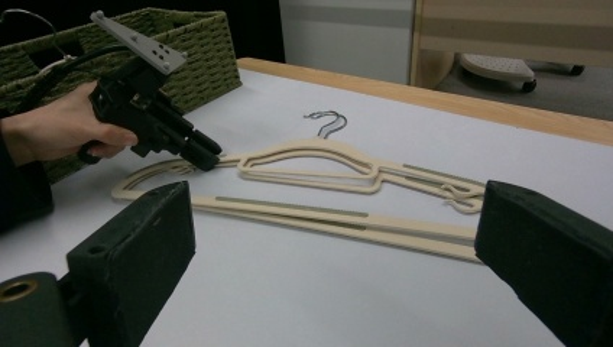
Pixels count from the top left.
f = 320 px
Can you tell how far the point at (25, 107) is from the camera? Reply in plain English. 34.5 cm, roughly.
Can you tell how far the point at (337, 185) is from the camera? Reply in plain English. 31.8 cm, roughly.
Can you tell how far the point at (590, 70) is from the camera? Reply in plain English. 170.6 cm, roughly.
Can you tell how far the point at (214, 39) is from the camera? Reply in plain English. 49.4 cm, roughly.
